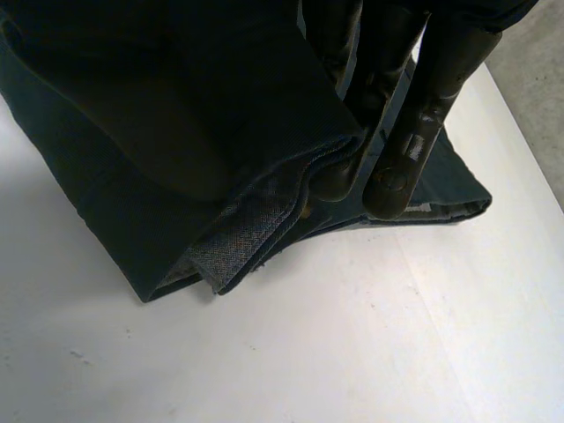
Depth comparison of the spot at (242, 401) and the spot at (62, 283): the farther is the spot at (242, 401).
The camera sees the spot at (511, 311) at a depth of 32 cm.
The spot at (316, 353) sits 17 cm from the camera.
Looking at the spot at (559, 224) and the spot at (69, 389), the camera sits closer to the spot at (69, 389).
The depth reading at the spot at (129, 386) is 12 cm.
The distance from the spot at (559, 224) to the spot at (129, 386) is 69 cm.
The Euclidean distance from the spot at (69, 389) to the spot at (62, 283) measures 3 cm.
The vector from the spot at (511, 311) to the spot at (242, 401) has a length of 30 cm.
